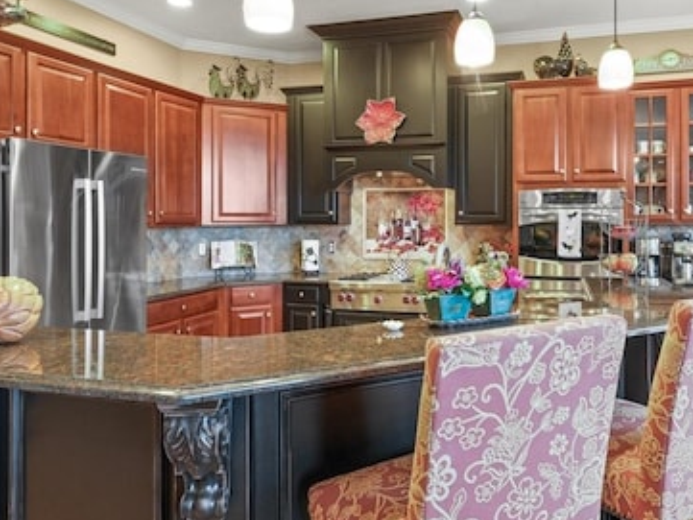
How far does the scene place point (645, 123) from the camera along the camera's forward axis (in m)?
3.94

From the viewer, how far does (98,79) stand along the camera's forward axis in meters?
3.80

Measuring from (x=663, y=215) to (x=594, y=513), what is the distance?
327 cm

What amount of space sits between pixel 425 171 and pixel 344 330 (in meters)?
2.72

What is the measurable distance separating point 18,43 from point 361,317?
2.82 meters

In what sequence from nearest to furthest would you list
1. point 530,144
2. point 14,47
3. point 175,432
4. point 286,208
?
point 175,432, point 14,47, point 530,144, point 286,208

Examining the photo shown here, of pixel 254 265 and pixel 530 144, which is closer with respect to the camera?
pixel 530 144

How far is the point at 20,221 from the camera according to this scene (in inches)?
117

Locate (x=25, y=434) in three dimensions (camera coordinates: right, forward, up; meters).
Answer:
(-0.88, 1.78, -0.48)

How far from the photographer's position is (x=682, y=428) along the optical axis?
1.50 meters

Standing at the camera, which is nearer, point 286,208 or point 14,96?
point 14,96

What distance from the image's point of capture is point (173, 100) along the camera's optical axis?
14.6 feet

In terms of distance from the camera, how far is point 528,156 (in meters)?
4.18

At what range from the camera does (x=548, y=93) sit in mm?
4093

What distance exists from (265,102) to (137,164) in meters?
1.62

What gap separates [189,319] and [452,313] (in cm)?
287

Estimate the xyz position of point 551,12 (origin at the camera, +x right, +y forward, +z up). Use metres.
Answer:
(1.55, 4.02, 1.86)

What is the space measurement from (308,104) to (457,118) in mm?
1306

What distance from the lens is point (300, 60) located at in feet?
17.4

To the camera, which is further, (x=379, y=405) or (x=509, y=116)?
(x=509, y=116)

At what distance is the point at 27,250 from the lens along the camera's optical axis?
3.02m

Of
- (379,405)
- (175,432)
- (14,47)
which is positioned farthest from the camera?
(14,47)

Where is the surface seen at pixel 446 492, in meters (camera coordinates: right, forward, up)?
(0.20, 1.15, -0.45)
